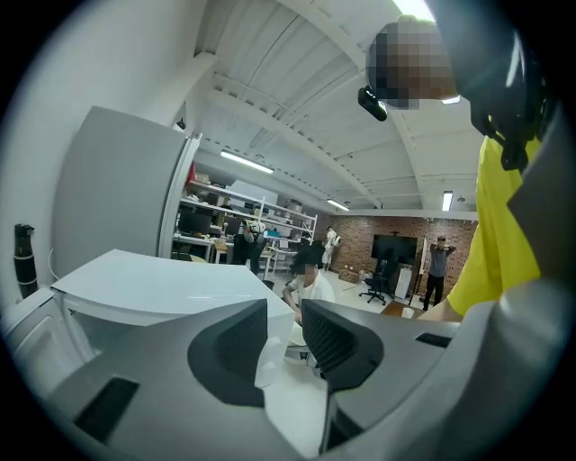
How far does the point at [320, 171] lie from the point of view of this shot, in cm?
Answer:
322.6 centimeters from the camera.
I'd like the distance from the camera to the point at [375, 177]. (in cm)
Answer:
280.1 centimeters, roughly.
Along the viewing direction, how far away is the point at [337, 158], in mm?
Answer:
Maybe 2539 millimeters.
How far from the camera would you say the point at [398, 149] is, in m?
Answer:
Estimated at 1.704 meters.
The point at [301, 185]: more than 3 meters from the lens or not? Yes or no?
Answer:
yes
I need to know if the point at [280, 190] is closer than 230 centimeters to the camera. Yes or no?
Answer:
no
